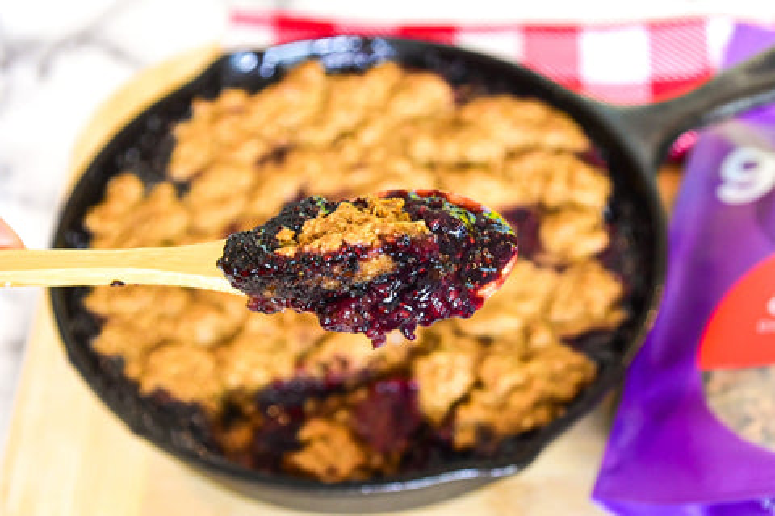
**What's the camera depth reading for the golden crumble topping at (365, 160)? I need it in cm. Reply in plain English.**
The camera is 61.7 centimetres from the golden crumble topping at (365, 160).

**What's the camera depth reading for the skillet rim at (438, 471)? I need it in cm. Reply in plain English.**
The camera is 49.2 centimetres from the skillet rim at (438, 471).

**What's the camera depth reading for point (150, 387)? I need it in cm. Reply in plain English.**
The camera is 55.2 centimetres from point (150, 387).

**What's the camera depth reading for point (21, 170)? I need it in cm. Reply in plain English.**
The camera is 75.1 centimetres from point (21, 170).

